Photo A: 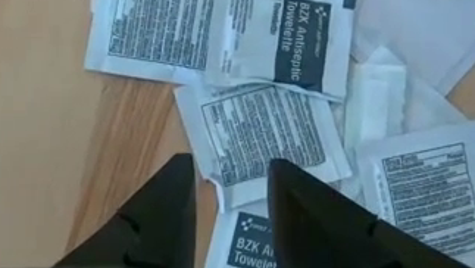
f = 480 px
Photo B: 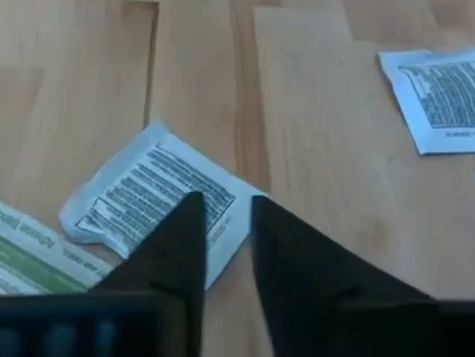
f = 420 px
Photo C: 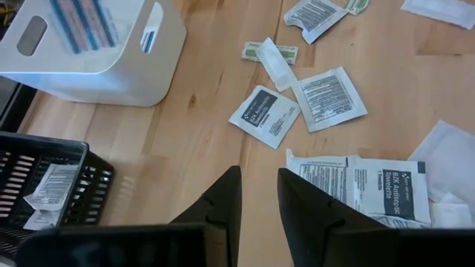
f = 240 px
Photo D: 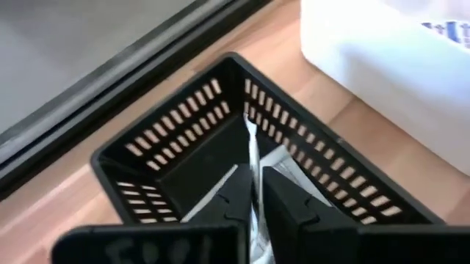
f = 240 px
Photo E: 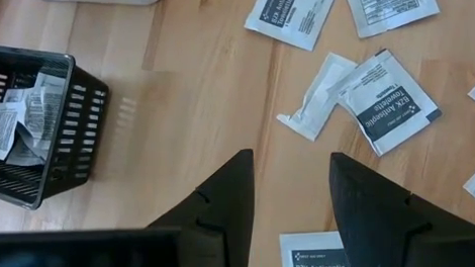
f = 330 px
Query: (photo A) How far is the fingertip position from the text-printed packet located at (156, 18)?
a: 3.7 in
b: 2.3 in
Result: a
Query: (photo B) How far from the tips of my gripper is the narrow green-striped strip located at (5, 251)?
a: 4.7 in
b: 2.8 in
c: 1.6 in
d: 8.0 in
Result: b
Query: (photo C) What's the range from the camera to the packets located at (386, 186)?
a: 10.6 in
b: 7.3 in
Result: b
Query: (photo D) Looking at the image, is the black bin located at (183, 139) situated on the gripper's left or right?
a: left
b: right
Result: a
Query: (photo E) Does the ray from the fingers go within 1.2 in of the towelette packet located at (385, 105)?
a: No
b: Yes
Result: a
